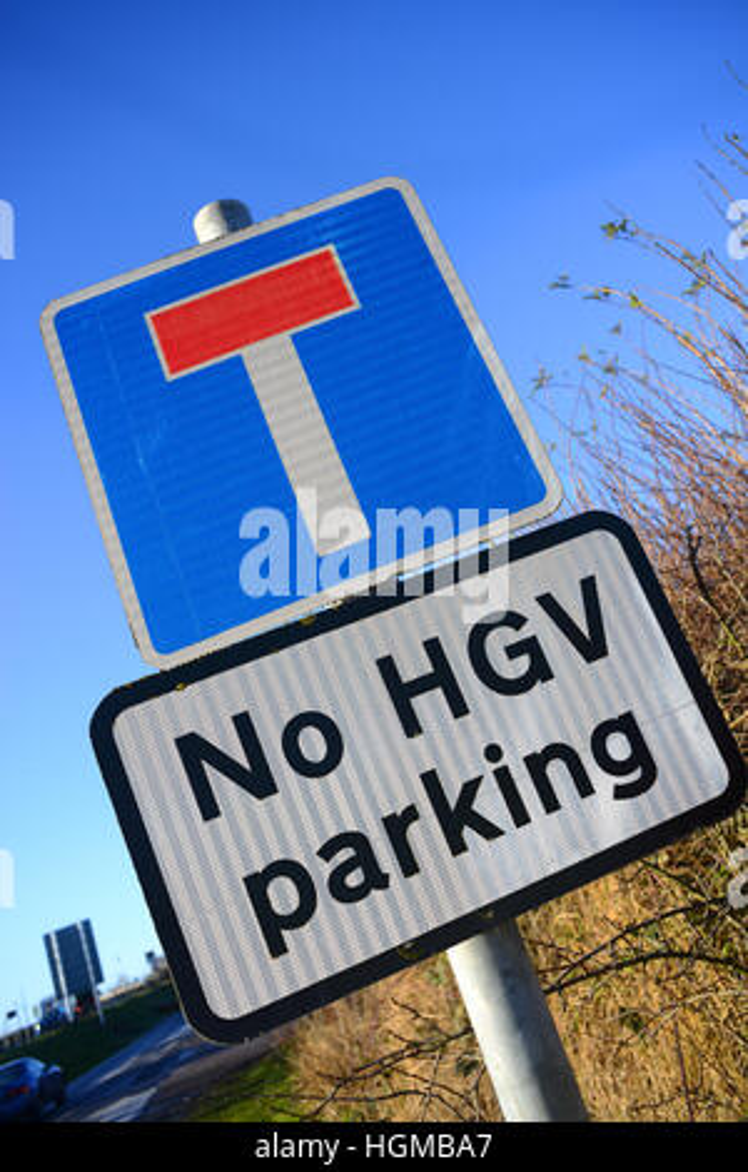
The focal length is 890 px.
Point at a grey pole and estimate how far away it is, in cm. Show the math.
Position in the image: (484, 956)
Edges: (215, 208), (552, 1120)
Size in pixels = √((552 - 215)² + (1120 - 208)²) = 972 px
True size ≈ 100.0 cm
Distance from the camera = focal length · true size / size in pixels = 890 · 100.0 / 972 = 91.6 cm
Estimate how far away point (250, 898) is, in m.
0.94
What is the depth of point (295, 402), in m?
1.20
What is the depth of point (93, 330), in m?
1.27
